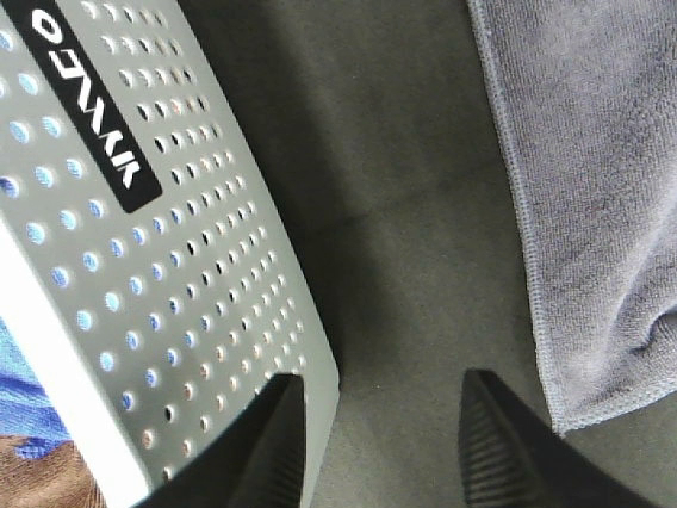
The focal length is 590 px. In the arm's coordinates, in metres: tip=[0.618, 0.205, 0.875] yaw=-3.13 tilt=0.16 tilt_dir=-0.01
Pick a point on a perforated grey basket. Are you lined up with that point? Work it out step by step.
Perforated grey basket: at (155, 297)
Going straight down, the gripper lands at: (425, 219)
Gap right in the image ~ -0.060 m
Gap up in the image ~ 0.010 m (as if seen from straight overhead; perspective puts the point's pixel below the landing spot)
Image right, in the arm's axes = (cos(yaw), sin(yaw)) = (cos(-3.13), sin(-3.13)) = (-1.000, -0.012)
Image up, in the arm's axes = (-sin(yaw), cos(yaw)) = (0.012, -1.000)
Move = gap right * image right + gap up * image up = -0.060 * (-1.000, -0.012) + 0.010 * (0.012, -1.000) = (0.060, -0.009) m
New position = tip + move = (0.618, 0.205) + (0.060, -0.009) = (0.678, 0.196) m
Length of the move = sqrt(0.060**2 + (-0.009)**2) = 0.061 m
Lined up (within 0.02 m)? 0.061 >= 0.02, so no
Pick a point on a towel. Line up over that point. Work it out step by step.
Towel: at (626, 101)
Going straight down, the gripper lands at: (425, 219)
Gap right in the image ~ 0.074 m
Gap up in the image ~ 0.052 m
Image right, in the arm's axes = (cos(yaw), sin(yaw)) = (cos(-3.13), sin(-3.13)) = (-1.000, -0.012)
Image up, in the arm's axes = (-sin(yaw), cos(yaw)) = (0.012, -1.000)
Move = gap right * image right + gap up * image up = 0.074 * (-1.000, -0.012) + 0.052 * (0.012, -1.000) = (-0.073, -0.053) m
New position = tip + move = (0.618, 0.205) + (-0.073, -0.053) = (0.545, 0.152) m
Length of the move = sqrt((-0.073)**2 + (-0.053)**2) = 0.090 m
Lined up before moving (within 0.02 m)? 0.090 >= 0.02, so no
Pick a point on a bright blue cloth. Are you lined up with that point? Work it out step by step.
Bright blue cloth: at (28, 414)
Going straight down, the gripper lands at: (425, 219)
Gap right in the image ~ -0.153 m
Gap up in the image ~ -0.075 m
Image right, in the arm's axes = (cos(yaw), sin(yaw)) = (cos(-3.13), sin(-3.13)) = (-1.000, -0.012)
Image up, in the arm's axes = (-sin(yaw), cos(yaw)) = (0.012, -1.000)
Move = gap right * image right + gap up * image up = -0.153 * (-1.000, -0.012) + (-0.075) * (0.012, -1.000) = (0.152, 0.077) m
New position = tip + move = (0.618, 0.205) + (0.152, 0.077) = (0.770, 0.282) m
Length of the move = sqrt(0.152**2 + 0.077**2) = 0.170 m
Lined up (within 0.02 m)? 0.170 >= 0.02, so no
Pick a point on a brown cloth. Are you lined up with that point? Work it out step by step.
Brown cloth: at (51, 501)
Going straight down, the gripper lands at: (425, 219)
Gap right in the image ~ -0.142 m
Gap up in the image ~ -0.110 m
Image right, in the arm's axes = (cos(yaw), sin(yaw)) = (cos(-3.13), sin(-3.13)) = (-1.000, -0.012)
Image up, in the arm's axes = (-sin(yaw), cos(yaw)) = (0.012, -1.000)
Move = gap right * image right + gap up * image up = -0.142 * (-1.000, -0.012) + (-0.110) * (0.012, -1.000) = (0.141, 0.112) m
New position = tip + move = (0.618, 0.205) + (0.141, 0.112) = (0.759, 0.317) m
Length of the move = sqrt(0.141**2 + 0.112**2) = 0.180 m
Lined up (within 0.02 m)? 0.180 >= 0.02, so no
